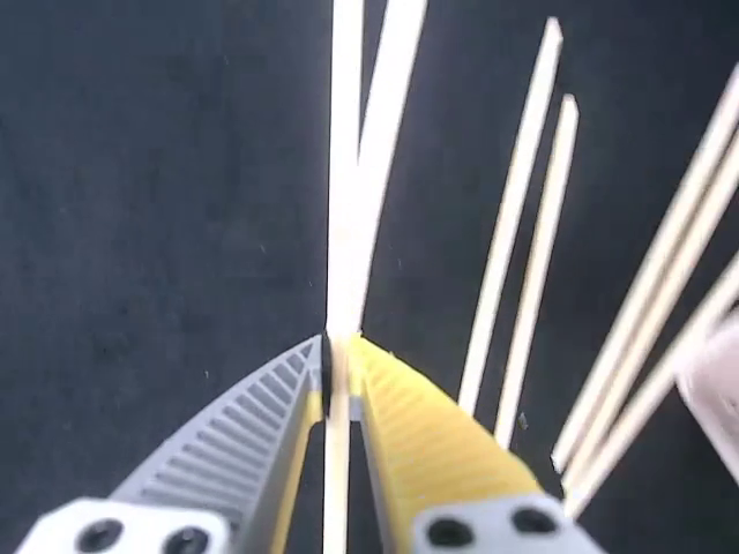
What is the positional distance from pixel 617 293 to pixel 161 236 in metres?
0.20

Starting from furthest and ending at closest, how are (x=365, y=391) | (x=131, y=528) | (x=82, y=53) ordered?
(x=82, y=53) > (x=365, y=391) > (x=131, y=528)

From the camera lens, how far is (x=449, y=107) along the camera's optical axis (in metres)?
0.22

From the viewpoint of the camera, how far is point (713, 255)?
23.0 centimetres

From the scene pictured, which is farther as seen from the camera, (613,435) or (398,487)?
(613,435)

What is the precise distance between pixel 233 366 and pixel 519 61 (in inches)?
7.03

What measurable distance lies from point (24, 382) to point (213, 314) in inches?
3.60

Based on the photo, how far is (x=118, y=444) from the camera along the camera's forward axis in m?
0.24

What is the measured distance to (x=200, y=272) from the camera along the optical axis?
229 millimetres

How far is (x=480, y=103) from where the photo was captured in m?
0.22

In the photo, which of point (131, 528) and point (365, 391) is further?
point (365, 391)

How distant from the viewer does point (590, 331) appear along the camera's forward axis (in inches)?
9.25

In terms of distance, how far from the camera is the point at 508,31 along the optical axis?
214mm

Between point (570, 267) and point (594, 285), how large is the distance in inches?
0.53

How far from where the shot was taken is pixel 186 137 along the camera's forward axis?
21.9cm

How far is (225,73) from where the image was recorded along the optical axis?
215 millimetres

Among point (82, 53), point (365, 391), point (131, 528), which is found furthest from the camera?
point (82, 53)

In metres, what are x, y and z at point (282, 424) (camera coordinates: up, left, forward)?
(-0.030, 0.015, 0.103)

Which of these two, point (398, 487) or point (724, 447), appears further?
point (724, 447)

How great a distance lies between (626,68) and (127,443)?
10.73 inches

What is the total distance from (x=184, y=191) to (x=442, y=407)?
0.518 ft

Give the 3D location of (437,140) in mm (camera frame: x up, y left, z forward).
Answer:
(55, -34, 221)

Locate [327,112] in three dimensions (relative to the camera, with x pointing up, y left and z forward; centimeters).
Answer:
(6.6, 1.2, 21.9)
